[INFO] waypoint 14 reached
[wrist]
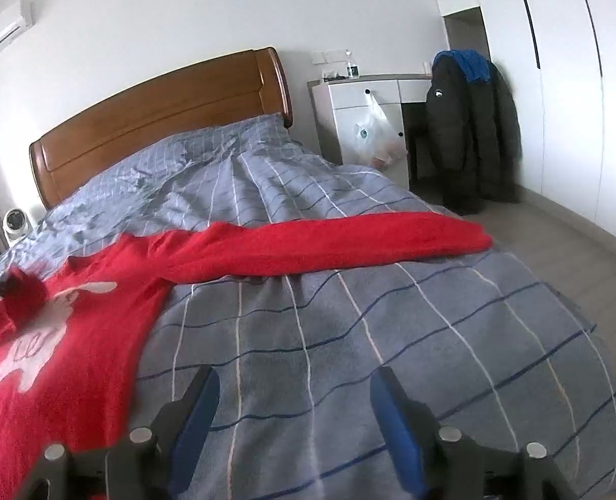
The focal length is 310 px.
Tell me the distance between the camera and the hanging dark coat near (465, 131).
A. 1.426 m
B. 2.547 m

A

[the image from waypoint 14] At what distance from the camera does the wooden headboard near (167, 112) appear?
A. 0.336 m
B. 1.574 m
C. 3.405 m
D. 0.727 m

B

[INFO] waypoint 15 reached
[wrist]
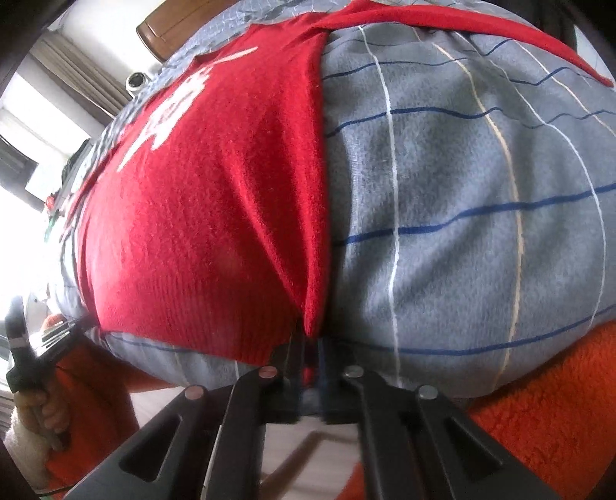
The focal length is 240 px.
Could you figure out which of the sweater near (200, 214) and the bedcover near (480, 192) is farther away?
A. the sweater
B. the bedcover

A

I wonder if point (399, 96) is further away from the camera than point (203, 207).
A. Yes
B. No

B

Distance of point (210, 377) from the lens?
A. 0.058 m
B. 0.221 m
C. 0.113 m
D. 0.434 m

C

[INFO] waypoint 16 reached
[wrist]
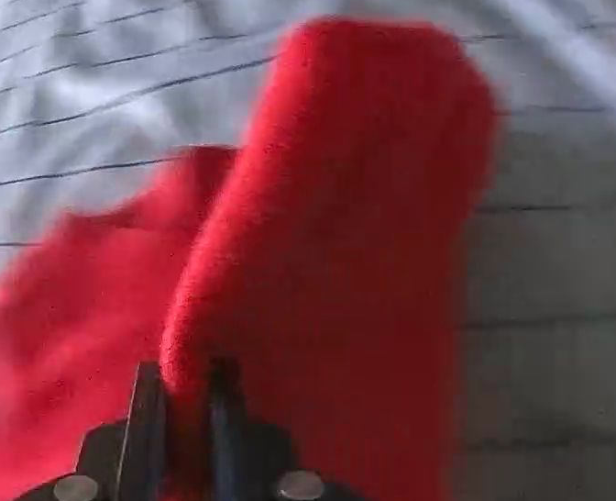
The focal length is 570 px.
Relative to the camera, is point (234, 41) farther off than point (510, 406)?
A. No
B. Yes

B

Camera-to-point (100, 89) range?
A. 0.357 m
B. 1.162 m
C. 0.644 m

A

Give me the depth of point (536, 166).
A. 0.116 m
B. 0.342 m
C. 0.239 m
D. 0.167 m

C

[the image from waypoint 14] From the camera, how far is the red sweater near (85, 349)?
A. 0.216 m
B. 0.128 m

A

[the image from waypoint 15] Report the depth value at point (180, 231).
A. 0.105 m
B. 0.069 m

A

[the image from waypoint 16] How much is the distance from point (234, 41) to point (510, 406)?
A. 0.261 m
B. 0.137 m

A

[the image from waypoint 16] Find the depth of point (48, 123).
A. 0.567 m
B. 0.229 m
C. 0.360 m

C

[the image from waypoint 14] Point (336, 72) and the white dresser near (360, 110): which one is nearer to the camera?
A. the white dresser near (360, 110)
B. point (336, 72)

A

